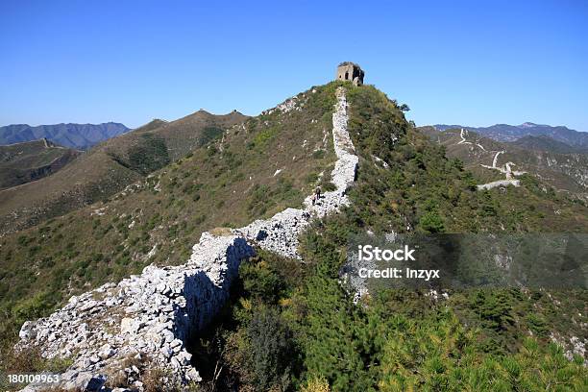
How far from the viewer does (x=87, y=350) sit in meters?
8.05

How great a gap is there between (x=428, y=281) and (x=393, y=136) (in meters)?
22.8

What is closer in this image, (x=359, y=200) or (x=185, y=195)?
(x=359, y=200)

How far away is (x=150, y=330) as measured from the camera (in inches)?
337

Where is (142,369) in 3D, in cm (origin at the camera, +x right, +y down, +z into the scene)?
(-318, 364, 738)

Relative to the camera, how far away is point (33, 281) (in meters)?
40.2

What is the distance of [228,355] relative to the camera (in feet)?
32.6

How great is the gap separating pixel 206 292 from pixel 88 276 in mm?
32466

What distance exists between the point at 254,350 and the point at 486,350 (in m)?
6.82

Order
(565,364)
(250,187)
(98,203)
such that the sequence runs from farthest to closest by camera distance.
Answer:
(98,203), (250,187), (565,364)

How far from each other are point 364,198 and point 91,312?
19.9 metres

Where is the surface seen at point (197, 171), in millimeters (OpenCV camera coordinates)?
(-13406, -3402, 48781)

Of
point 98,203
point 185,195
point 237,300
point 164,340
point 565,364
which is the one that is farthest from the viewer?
point 98,203

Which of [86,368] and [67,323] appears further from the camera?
[67,323]

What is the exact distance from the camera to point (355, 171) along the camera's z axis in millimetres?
29000

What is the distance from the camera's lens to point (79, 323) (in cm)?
888

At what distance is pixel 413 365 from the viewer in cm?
859

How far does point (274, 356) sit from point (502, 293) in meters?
22.4

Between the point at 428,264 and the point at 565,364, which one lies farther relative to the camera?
the point at 428,264

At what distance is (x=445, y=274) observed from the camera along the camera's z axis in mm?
24219

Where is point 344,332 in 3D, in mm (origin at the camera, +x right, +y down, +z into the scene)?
(1443, 3918, 10055)

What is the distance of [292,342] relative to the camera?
11070mm

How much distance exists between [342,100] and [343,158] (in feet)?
57.4
